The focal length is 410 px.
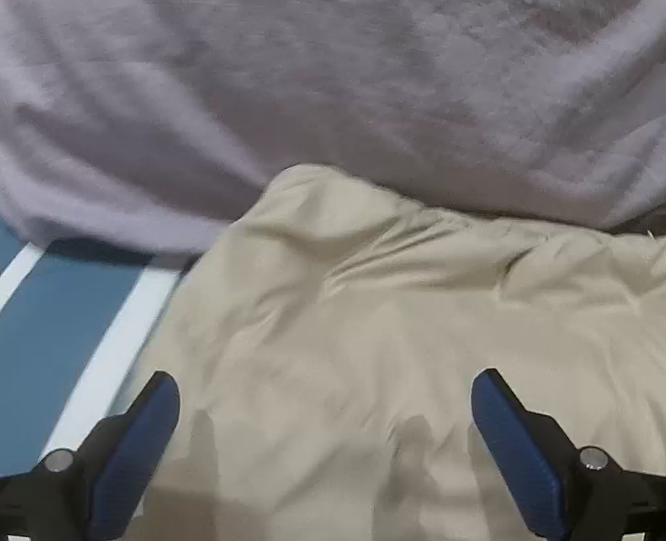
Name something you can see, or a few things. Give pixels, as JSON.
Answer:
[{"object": "beige puffy jacket", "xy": [428, 368]}]

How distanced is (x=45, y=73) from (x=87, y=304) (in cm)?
17.0

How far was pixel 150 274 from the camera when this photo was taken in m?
0.27

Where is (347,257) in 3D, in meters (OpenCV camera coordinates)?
(0.007, -0.006, 0.190)

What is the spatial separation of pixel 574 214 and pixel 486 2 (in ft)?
0.47

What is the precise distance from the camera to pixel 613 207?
9.00 inches

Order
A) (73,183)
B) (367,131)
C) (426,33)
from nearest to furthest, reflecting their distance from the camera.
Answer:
1. (426,33)
2. (367,131)
3. (73,183)

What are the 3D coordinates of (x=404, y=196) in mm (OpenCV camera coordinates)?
(42, -44, 237)

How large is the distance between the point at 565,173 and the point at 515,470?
0.650 ft

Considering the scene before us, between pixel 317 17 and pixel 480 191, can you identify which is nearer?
pixel 317 17

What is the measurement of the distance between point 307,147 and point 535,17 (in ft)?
0.50

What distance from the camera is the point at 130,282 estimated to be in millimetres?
260

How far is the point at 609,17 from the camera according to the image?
0.17 metres

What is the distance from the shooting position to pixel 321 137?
0.712 ft

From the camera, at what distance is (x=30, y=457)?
0.561ft

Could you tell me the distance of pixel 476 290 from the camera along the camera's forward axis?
0.20 metres

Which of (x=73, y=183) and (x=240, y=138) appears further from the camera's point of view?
(x=73, y=183)

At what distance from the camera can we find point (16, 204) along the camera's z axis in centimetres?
25.7
